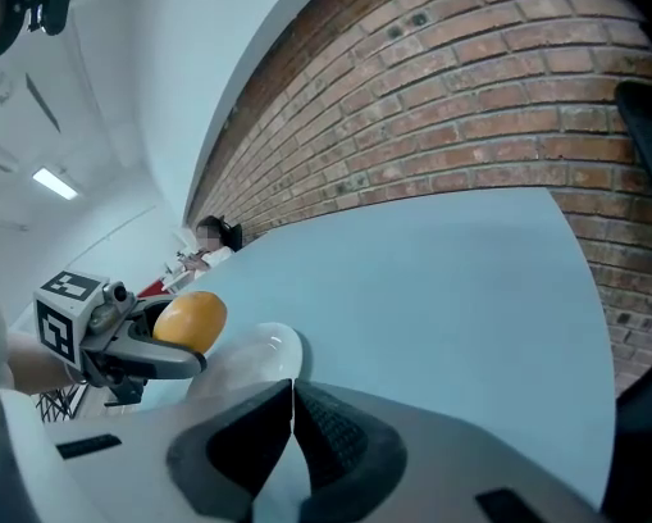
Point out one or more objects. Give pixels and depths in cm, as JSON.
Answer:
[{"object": "plate", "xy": [250, 362], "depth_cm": 19.1}, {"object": "orange", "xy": [192, 321], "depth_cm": 14.9}]

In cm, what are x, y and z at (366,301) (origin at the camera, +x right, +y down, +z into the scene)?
(5.1, 4.8, 23.2)

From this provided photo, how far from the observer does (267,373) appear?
0.552 ft

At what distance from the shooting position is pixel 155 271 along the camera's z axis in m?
3.015

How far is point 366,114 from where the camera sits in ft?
1.698

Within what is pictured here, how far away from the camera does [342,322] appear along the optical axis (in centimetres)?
21.4

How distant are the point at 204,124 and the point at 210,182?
2.569 ft

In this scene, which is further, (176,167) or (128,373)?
(176,167)

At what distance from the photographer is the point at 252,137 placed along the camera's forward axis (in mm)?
865

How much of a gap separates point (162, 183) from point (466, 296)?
152.04 inches

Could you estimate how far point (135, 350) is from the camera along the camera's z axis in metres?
0.103

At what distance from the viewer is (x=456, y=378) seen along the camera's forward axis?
0.115 m

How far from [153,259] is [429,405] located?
179.27 inches

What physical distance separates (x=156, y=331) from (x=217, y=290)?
41.8 cm

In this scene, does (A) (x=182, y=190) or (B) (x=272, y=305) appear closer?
(B) (x=272, y=305)

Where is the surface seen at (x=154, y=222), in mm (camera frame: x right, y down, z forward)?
(-3402, -902, 2994)

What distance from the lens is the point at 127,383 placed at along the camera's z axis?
11.4 cm
